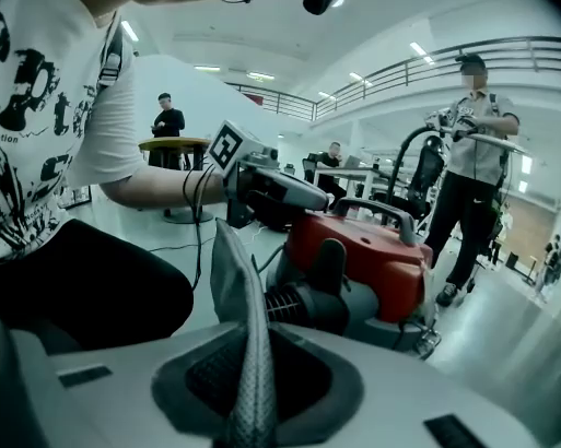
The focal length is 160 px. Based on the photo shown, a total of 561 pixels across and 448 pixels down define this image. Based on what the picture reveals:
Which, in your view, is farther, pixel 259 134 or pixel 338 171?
pixel 259 134

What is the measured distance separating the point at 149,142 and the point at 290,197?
1.37m

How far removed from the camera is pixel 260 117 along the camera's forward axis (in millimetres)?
4035

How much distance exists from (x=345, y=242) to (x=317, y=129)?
664.9 cm

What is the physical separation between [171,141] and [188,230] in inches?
29.19

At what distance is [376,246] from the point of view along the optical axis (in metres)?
0.17

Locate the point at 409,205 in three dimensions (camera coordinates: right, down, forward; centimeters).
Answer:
(133.1, -20.8, 151.6)

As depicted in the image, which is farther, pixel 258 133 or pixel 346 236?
pixel 258 133

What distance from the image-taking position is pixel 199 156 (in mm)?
1395

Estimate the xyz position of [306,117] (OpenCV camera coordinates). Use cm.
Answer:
(109.4, -418.2, 601.3)

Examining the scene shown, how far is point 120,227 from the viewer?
3.634 feet

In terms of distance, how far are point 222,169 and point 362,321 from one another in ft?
0.90

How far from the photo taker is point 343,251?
0.479 feet

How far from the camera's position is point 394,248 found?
0.553 ft

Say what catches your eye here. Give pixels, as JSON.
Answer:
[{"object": "mesh fabric", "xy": [245, 367]}]

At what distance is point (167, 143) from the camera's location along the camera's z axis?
1.10 m

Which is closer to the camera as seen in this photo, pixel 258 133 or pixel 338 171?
pixel 338 171

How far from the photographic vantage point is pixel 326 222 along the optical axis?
0.22 metres
